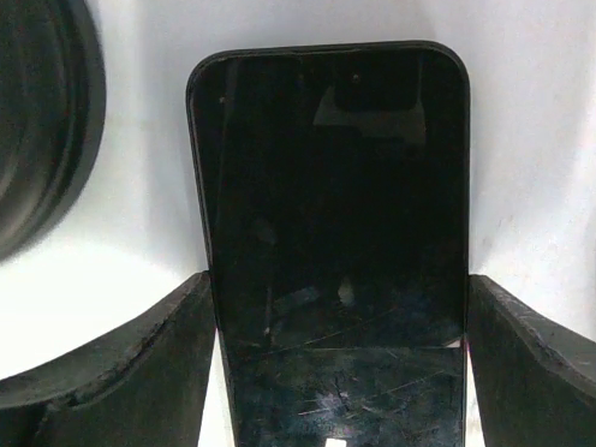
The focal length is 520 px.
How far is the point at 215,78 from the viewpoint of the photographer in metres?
0.13

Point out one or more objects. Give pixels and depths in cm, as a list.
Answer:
- phone (329,201): 13.8 cm

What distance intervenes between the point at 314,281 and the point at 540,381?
8.0cm

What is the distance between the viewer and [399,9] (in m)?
0.13

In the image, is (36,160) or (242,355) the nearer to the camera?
(242,355)

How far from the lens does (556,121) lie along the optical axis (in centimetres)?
13.9

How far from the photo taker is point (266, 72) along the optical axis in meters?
0.13

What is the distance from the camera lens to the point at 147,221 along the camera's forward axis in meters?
0.15

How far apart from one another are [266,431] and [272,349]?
1.12 inches

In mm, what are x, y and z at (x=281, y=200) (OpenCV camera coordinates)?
(-4, -6, 139)

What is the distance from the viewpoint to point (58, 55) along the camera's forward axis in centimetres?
13.1

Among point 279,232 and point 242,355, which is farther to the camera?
point 279,232

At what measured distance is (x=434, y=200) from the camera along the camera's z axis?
0.450 feet

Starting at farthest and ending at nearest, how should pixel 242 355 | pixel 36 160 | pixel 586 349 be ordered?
pixel 36 160 → pixel 242 355 → pixel 586 349

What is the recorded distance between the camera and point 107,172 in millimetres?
149

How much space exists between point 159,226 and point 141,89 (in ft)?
0.12

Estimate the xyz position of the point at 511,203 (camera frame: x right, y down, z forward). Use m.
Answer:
(0.062, -0.006, 0.145)
